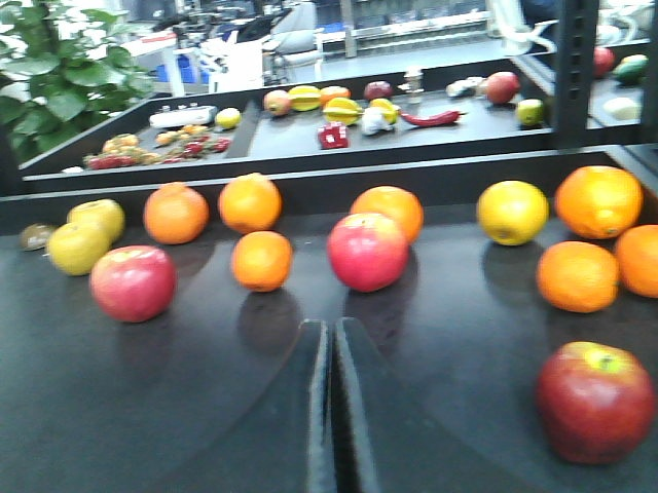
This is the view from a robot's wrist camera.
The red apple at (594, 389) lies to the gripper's right.
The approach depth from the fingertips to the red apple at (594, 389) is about 18.5 centimetres.
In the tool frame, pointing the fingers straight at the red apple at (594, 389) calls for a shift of 18.1 centimetres right and 15.3 centimetres down.
